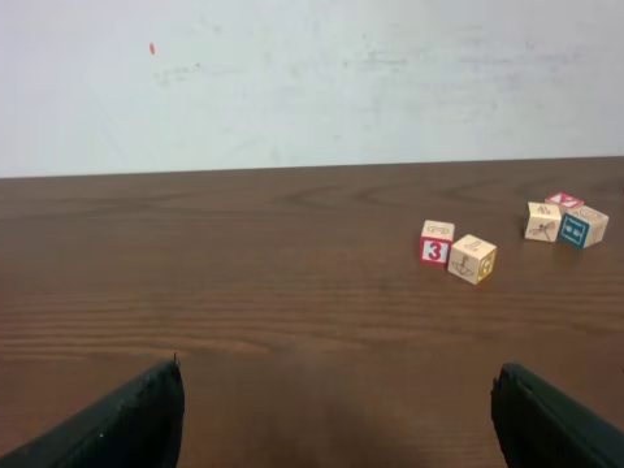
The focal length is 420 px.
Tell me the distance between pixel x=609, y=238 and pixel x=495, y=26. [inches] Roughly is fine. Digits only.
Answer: 11
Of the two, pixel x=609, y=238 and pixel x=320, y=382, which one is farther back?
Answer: pixel x=609, y=238
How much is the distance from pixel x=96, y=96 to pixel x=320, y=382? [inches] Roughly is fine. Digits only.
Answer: 19
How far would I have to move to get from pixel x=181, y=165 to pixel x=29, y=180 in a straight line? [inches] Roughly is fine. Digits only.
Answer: 9
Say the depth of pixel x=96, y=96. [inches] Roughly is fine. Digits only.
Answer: 22
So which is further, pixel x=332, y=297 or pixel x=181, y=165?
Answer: pixel x=181, y=165
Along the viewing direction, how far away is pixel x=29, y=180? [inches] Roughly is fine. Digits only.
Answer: 25
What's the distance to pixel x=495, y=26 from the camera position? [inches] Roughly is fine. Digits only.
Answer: 20
